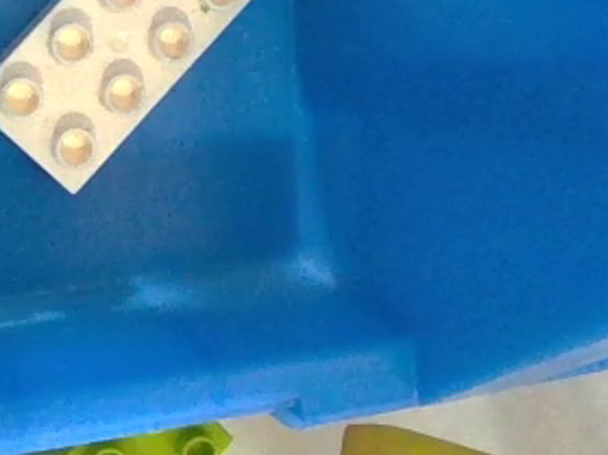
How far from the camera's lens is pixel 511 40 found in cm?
15.4

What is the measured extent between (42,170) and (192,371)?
6.3 centimetres

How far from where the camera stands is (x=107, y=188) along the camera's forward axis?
20.6cm

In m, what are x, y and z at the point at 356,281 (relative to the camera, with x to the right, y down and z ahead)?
(0.012, 0.013, 0.214)

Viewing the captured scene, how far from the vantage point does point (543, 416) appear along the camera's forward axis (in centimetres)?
28.5

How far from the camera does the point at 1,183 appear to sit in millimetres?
195

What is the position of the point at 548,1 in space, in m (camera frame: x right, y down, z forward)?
(0.039, -0.037, 0.144)

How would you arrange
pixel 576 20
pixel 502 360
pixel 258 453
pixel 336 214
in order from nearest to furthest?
pixel 576 20 < pixel 502 360 < pixel 336 214 < pixel 258 453

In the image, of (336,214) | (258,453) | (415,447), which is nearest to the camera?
(415,447)

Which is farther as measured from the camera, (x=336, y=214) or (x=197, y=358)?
(x=336, y=214)

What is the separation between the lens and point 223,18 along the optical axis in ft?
0.632

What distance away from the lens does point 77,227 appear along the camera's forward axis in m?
0.205

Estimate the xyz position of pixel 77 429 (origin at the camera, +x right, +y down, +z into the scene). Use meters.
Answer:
(-0.043, 0.038, 0.161)

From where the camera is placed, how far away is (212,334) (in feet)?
0.630

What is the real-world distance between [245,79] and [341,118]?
2.7 cm

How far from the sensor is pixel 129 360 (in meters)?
0.177

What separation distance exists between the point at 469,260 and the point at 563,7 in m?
0.052

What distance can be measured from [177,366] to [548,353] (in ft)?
0.226

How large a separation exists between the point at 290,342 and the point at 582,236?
6.8 cm

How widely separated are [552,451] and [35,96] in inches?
7.82

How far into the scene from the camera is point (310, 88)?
0.720 feet

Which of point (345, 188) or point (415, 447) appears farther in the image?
point (345, 188)

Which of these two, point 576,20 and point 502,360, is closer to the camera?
point 576,20
